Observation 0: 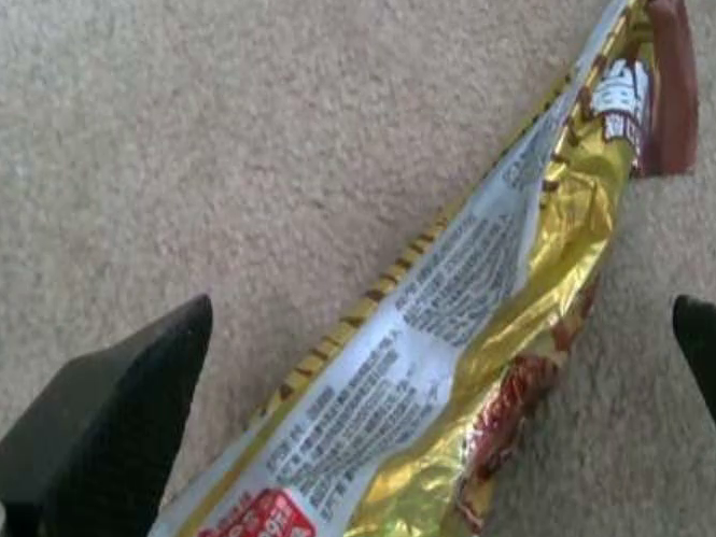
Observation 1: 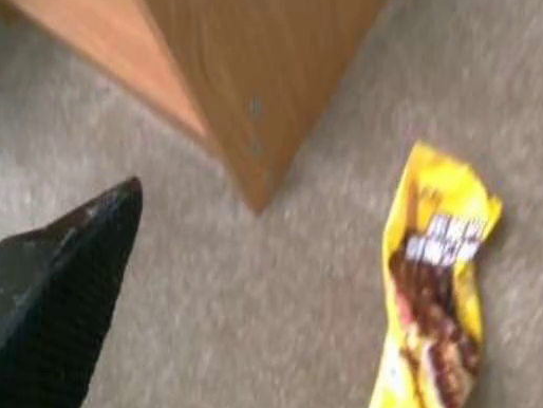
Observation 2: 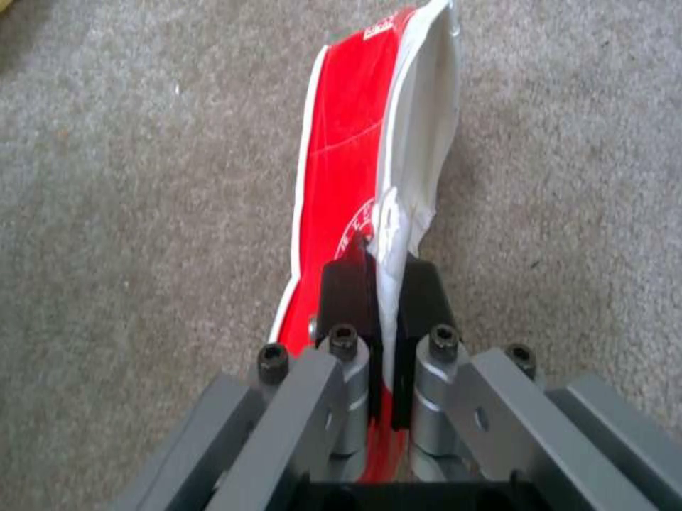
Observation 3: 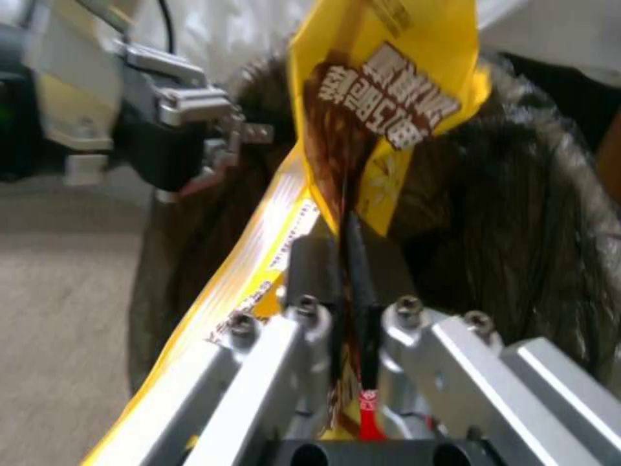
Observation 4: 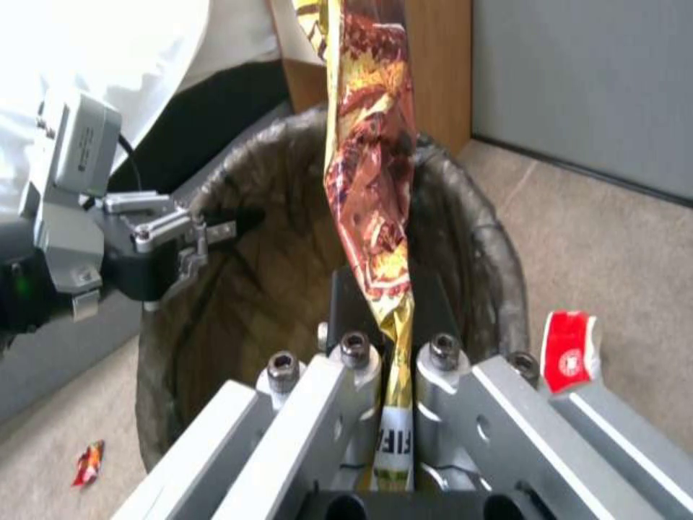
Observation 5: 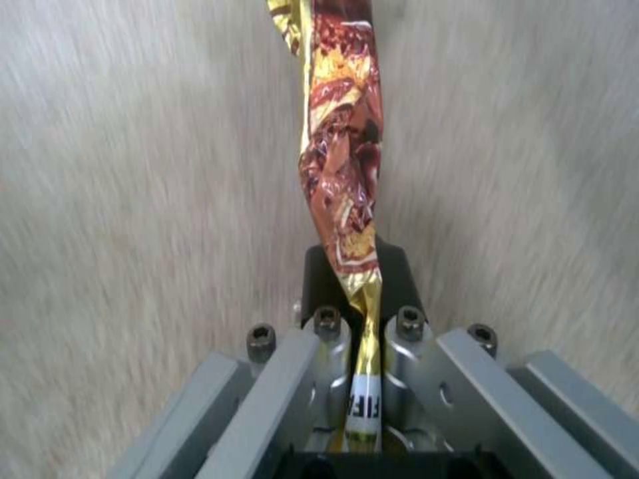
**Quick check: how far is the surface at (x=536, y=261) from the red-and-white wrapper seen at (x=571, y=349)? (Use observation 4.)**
0.20 metres

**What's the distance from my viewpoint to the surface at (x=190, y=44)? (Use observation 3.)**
0.43 metres

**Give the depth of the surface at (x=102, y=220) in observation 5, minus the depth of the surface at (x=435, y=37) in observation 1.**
-0.23 metres

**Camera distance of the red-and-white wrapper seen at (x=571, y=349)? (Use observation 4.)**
0.53 metres

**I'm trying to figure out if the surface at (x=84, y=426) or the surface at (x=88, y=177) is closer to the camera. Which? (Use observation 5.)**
the surface at (x=84, y=426)

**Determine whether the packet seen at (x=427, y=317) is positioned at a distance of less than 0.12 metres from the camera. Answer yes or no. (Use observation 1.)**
no

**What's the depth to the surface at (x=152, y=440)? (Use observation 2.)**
0.15 metres

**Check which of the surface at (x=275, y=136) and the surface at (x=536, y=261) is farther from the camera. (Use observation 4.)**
the surface at (x=536, y=261)

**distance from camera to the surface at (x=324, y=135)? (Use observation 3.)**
0.14 metres

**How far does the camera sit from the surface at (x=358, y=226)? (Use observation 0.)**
0.16 metres

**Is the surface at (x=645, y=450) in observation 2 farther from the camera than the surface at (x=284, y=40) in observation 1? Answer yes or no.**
no

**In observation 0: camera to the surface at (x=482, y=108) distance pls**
0.17 metres

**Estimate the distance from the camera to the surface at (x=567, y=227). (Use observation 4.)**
0.73 metres

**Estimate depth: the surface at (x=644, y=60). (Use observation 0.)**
0.15 metres

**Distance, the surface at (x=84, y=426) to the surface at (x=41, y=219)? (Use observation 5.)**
0.07 metres

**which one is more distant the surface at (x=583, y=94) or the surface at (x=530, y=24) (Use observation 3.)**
the surface at (x=583, y=94)

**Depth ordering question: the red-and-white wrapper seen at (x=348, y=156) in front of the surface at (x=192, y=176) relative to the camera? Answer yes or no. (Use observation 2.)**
yes

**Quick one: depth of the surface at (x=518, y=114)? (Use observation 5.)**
0.18 metres

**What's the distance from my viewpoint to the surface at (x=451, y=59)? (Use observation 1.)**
0.37 metres

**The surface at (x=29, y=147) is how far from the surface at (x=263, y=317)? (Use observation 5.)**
0.13 metres

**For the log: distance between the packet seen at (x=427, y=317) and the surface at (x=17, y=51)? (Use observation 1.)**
0.49 metres

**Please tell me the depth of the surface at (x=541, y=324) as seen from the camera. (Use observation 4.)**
0.62 metres

